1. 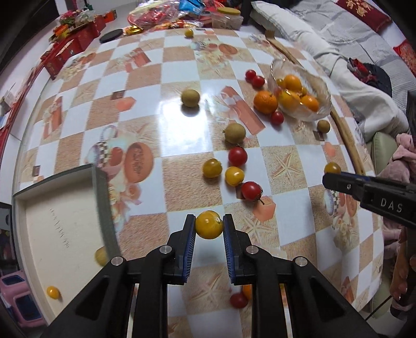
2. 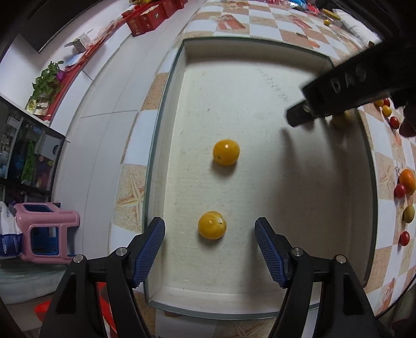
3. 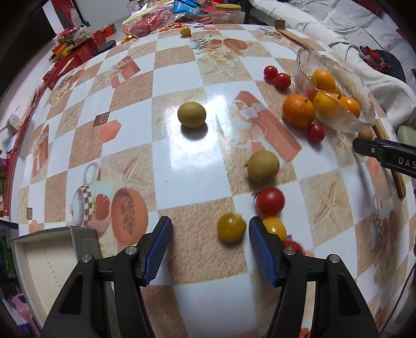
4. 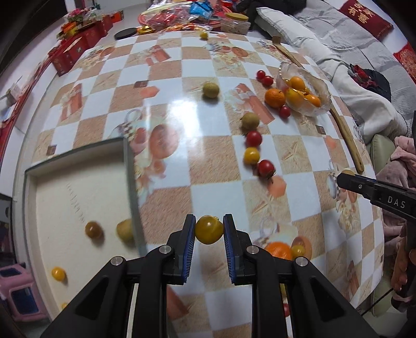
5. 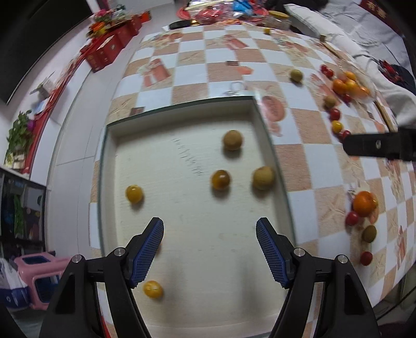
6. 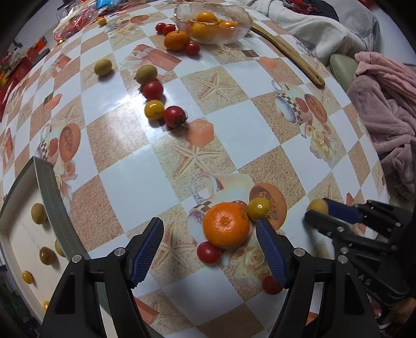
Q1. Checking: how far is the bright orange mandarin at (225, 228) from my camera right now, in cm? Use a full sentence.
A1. The bright orange mandarin at (225, 228) sits 11.5 cm from the camera.

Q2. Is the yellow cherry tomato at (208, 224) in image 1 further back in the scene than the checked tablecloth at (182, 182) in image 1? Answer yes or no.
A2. no

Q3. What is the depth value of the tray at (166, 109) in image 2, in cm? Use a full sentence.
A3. The tray at (166, 109) in image 2 has a depth from the camera of 13.3 cm.

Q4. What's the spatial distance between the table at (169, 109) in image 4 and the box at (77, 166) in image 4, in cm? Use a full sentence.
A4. The real-world distance between the table at (169, 109) in image 4 and the box at (77, 166) in image 4 is approximately 16.0 cm.

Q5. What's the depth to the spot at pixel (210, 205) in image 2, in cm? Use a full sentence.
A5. The spot at pixel (210, 205) in image 2 has a depth from the camera of 13.5 cm.

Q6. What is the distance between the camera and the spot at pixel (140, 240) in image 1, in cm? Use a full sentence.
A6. The estimated depth of the spot at pixel (140, 240) in image 1 from the camera is 15.8 cm.

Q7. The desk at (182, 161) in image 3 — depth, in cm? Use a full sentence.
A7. The picture puts the desk at (182, 161) in image 3 at a depth of 14.0 cm.

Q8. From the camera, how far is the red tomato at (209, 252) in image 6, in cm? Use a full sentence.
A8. The camera sees the red tomato at (209, 252) in image 6 at a depth of 12.3 cm.

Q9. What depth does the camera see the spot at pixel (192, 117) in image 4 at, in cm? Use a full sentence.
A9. The spot at pixel (192, 117) in image 4 lies at roughly 21.8 cm from the camera.

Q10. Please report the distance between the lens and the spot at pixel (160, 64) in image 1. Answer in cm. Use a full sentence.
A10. The camera is separated from the spot at pixel (160, 64) in image 1 by 23.2 cm.

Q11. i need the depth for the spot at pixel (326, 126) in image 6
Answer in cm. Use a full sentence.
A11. The depth at the spot at pixel (326, 126) in image 6 is 18.6 cm.

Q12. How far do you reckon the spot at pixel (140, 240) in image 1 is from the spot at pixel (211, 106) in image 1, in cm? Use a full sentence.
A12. Measured point to point, the spot at pixel (140, 240) in image 1 and the spot at pixel (211, 106) in image 1 are 19.8 cm apart.

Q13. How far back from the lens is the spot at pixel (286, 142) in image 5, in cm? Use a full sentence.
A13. The depth at the spot at pixel (286, 142) in image 5 is 19.9 cm.

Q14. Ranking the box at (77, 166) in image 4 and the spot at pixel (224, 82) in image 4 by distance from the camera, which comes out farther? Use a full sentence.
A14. Comparing how far the box at (77, 166) in image 4 and the spot at pixel (224, 82) in image 4 are from the camera, the farther is the spot at pixel (224, 82) in image 4.

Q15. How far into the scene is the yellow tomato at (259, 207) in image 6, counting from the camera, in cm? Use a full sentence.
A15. The depth at the yellow tomato at (259, 207) in image 6 is 13.3 cm.

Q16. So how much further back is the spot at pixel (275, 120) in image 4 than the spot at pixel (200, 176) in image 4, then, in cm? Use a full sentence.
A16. Taking the spot at pixel (200, 176) in image 4 as the reference, the spot at pixel (275, 120) in image 4 is farther away by 4.2 cm.

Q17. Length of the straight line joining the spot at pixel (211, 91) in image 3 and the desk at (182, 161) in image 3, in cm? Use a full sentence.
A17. As the crow flies, the spot at pixel (211, 91) in image 3 to the desk at (182, 161) in image 3 is 9.2 cm.

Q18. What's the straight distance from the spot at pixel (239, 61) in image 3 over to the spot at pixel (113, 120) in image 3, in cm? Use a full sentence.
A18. A string stretched from the spot at pixel (239, 61) in image 3 to the spot at pixel (113, 120) in image 3 would measure 18.9 cm.

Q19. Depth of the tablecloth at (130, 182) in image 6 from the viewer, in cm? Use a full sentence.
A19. The camera's distance to the tablecloth at (130, 182) in image 6 comes out to 14.0 cm.

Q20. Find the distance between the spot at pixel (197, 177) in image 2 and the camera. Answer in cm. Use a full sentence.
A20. The distance from the camera to the spot at pixel (197, 177) in image 2 is 14.2 cm.

